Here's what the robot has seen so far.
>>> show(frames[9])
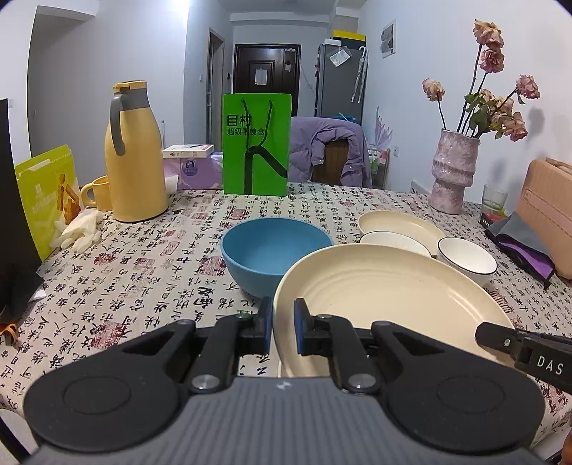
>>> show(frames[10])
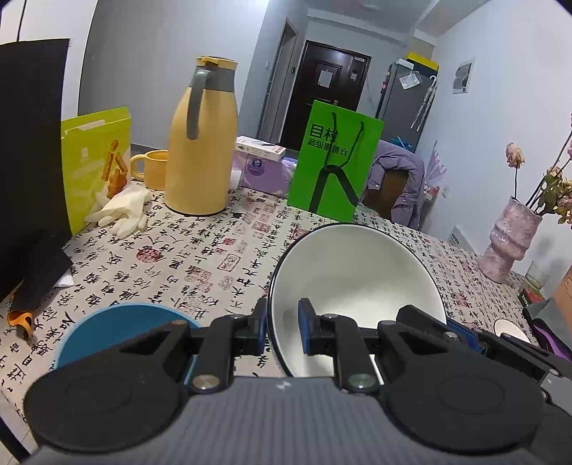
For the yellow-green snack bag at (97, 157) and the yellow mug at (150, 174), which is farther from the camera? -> The yellow mug
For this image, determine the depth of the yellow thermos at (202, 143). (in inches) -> About 18.1 in
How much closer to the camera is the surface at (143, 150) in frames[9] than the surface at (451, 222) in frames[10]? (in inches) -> 45.1 in
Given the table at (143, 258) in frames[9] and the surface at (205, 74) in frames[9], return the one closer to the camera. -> The table at (143, 258) in frames[9]
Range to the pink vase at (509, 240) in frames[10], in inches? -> About 22.1 in
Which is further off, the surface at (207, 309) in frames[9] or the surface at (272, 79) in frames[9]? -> The surface at (272, 79) in frames[9]
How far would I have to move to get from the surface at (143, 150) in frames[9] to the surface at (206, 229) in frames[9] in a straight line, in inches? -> About 8.8 in
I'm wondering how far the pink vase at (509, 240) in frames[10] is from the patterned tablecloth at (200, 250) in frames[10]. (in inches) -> About 31.3 in
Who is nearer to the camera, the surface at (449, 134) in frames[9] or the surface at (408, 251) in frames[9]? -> The surface at (408, 251) in frames[9]
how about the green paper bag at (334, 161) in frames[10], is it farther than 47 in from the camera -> No
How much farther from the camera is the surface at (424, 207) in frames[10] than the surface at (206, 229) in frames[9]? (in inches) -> 59.7 in
